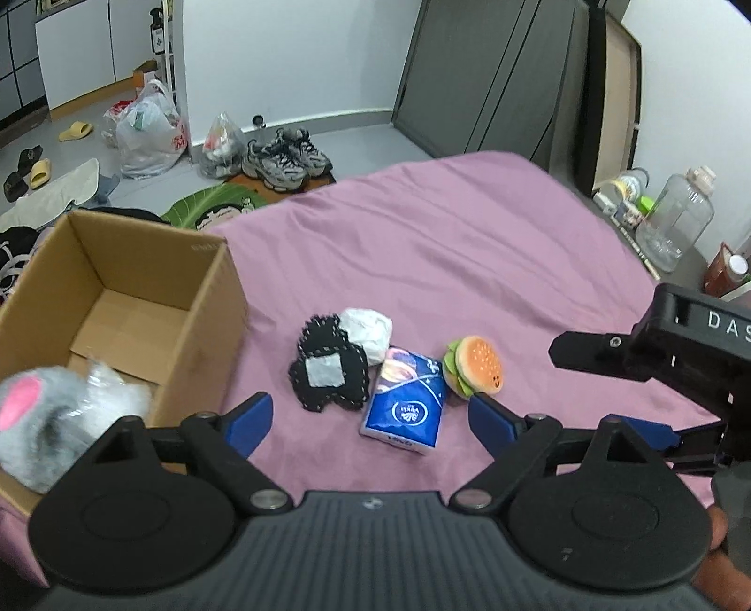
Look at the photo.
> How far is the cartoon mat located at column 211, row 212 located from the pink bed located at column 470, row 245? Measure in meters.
0.845 m
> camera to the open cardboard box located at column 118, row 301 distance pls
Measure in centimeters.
25.1 cm
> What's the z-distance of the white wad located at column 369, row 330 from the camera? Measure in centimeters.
25.7 cm
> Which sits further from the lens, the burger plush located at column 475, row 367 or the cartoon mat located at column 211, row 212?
the cartoon mat
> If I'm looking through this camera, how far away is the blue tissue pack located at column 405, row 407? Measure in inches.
9.2 in
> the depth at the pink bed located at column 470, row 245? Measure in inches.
14.0 in
